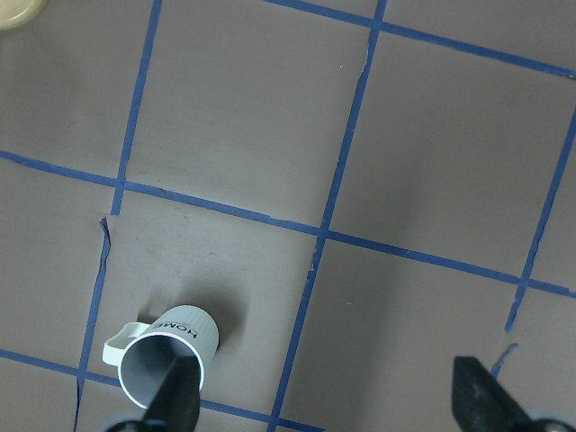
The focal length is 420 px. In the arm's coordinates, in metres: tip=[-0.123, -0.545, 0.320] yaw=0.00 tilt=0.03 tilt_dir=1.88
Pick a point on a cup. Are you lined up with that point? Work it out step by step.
Cup: pixel (142, 351)
Going straight down, the gripper lands at: (306, 243)
Gap right in the image ≈ -0.180 m
Gap up in the image ≈ -0.107 m
Image right, in the arm's axes = (cos(yaw), sin(yaw)) = (cos(0.00), sin(0.00)) = (1.000, 0.000)
Image up, in the arm's axes = (-sin(yaw), cos(yaw)) = (0.000, 1.000)
Move = gap right × image right + gap up × image up = -0.180 × (1.000, 0.000) + (-0.107) × (0.000, 1.000) = (-0.180, -0.107) m
Goal = tip + move = (-0.123, -0.545) + (-0.180, -0.107) = (-0.303, -0.652) m
Distance to move = √((-0.180)² + (-0.107)²) = 0.209 m
Lined up (within 0.02 m)? 0.209 ≥ 0.02, so no
